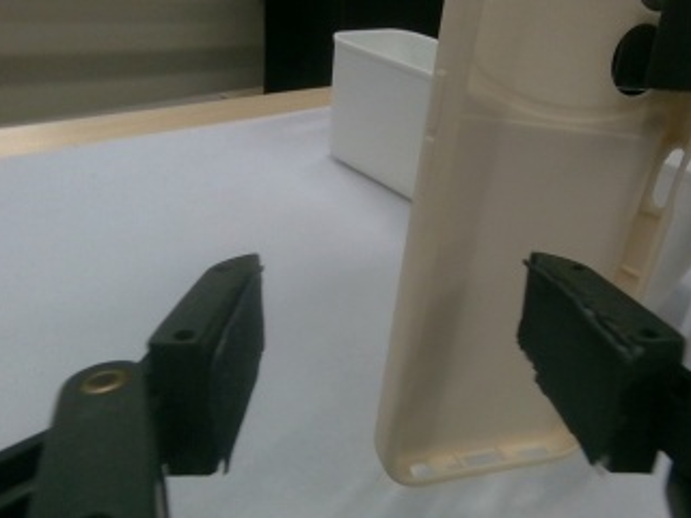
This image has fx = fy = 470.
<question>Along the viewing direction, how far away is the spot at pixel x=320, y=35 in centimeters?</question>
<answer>124.8</answer>
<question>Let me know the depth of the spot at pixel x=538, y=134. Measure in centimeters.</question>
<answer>12.2</answer>
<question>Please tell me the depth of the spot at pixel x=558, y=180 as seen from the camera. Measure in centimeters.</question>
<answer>12.9</answer>
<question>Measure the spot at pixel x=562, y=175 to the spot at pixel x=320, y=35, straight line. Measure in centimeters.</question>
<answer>126.4</answer>
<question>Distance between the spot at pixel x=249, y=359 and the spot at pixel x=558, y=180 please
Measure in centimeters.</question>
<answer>9.7</answer>
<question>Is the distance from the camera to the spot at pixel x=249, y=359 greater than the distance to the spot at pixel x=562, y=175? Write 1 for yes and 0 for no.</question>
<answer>0</answer>
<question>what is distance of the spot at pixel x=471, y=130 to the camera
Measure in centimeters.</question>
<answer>11.6</answer>
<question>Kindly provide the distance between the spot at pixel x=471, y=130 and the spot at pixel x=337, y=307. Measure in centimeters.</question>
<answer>14.8</answer>
